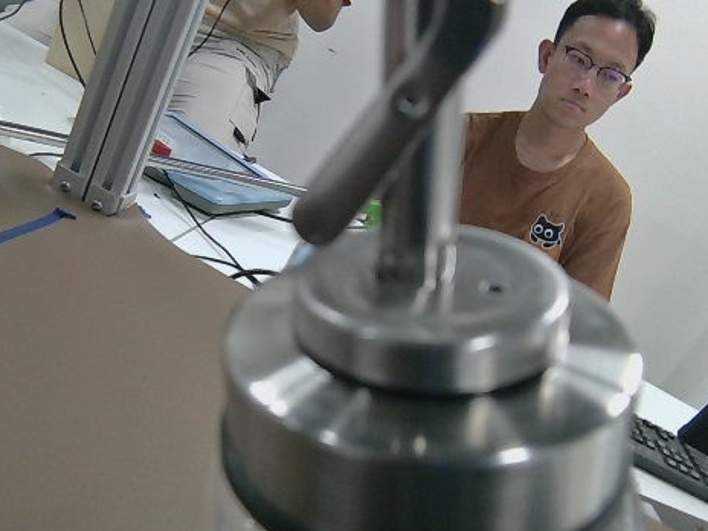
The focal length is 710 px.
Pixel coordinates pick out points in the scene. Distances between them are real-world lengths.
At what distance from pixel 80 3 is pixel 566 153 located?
3.238 ft

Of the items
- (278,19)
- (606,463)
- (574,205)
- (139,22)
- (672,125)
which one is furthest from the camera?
(672,125)

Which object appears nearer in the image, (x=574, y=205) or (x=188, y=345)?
(x=188, y=345)

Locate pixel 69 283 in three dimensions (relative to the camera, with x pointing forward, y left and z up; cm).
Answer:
(51.4, 20.9, -1.3)

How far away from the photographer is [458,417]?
0.593 feet

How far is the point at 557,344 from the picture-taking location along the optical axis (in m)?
0.197

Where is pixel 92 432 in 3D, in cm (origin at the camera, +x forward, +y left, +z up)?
(39.7, 15.0, -9.6)

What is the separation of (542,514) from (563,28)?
141.0cm

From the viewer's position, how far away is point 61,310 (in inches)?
18.92

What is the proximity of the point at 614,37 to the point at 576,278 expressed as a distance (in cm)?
48.6

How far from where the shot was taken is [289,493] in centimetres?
18.4

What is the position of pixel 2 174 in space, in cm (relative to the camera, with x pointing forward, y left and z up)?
(60.4, 30.3, 7.8)

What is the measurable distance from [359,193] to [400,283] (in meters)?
0.032

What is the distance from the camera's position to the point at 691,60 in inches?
88.83

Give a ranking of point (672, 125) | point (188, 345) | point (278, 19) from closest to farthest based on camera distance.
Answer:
point (188, 345) < point (278, 19) < point (672, 125)

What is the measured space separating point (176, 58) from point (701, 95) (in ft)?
7.023

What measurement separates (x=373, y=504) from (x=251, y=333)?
6.3 cm

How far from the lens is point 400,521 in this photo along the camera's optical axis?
175 mm

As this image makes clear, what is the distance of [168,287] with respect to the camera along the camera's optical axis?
0.573 meters

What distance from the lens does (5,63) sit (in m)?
1.155

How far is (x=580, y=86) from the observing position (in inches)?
55.22

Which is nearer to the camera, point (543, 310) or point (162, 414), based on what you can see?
point (543, 310)

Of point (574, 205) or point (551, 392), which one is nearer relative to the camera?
point (551, 392)
